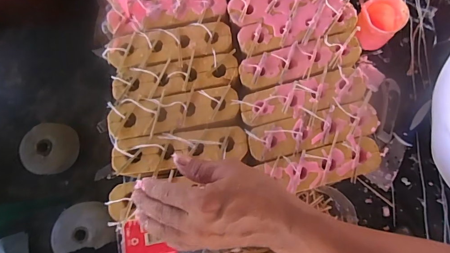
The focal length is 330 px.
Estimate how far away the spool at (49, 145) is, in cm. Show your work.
Endpoints: (19, 148), (79, 148)
Physical size ≈ 24.5 cm
Apparent size = 79 - 19 = 60 px
Distance from the camera = focal length × physical size / apparent size = 330 × 24.5 / 60 = 134.8 cm
